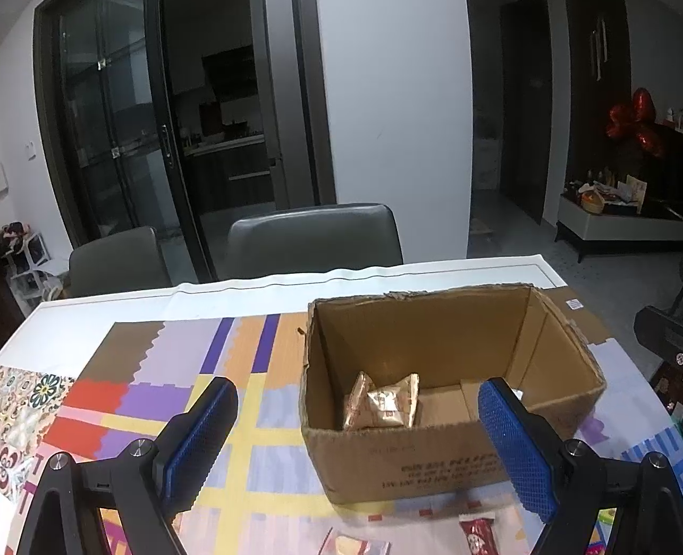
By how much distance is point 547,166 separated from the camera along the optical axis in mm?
2174

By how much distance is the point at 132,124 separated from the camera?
4.039ft

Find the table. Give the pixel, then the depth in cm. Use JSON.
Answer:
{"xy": [112, 302], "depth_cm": 65.7}

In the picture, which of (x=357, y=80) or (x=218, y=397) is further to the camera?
(x=357, y=80)

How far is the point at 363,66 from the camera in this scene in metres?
1.05

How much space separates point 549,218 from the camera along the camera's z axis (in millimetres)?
2264

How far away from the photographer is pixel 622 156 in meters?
1.68

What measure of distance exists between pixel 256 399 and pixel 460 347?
0.26m

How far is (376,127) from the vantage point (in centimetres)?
118.3

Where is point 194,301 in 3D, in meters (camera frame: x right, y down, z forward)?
(-0.301, 0.047, 0.620)

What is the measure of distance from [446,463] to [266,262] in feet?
1.82

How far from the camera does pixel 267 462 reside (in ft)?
1.03

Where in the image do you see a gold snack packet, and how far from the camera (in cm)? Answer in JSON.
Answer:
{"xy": [386, 403], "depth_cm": 31.2}

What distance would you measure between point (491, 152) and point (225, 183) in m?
2.79

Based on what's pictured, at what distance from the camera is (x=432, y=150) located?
1224mm

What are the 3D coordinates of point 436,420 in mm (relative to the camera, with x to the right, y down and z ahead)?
(105, 160, 330)

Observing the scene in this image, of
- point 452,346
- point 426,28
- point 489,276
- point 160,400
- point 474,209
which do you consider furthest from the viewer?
point 474,209

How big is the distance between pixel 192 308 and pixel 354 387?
1.329 ft

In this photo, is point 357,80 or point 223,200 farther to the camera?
point 223,200
